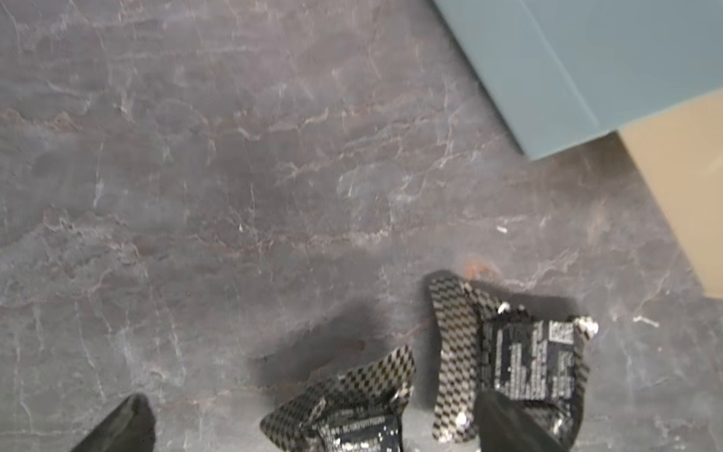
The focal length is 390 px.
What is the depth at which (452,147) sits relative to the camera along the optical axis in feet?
0.703

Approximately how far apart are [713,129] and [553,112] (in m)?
0.056

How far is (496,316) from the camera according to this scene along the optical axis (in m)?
0.201

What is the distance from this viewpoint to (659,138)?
6.08 inches

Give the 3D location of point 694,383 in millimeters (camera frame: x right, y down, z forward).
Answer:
(174, 76, 241)

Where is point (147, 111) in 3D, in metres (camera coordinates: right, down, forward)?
(-0.106, -0.052, 0.176)

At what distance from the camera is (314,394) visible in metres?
0.166

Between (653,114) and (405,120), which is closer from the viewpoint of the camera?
(653,114)

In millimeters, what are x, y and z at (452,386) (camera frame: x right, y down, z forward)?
(38, 65, 187)

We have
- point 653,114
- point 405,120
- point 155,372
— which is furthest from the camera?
point 405,120

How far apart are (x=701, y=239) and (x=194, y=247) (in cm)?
20.5

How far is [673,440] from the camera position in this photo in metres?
0.235

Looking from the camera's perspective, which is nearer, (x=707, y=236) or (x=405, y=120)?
(x=707, y=236)

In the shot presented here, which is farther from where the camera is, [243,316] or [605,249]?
[605,249]

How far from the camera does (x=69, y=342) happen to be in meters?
0.162

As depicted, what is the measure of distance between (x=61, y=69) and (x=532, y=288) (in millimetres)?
258

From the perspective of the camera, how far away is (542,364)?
198 millimetres

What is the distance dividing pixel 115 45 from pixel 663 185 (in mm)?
245

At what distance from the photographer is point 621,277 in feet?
0.771

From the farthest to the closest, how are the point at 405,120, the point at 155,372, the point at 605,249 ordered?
the point at 605,249, the point at 405,120, the point at 155,372

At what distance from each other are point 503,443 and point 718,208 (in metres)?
0.123

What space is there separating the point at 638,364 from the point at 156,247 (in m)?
0.253

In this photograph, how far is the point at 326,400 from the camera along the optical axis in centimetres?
16.9
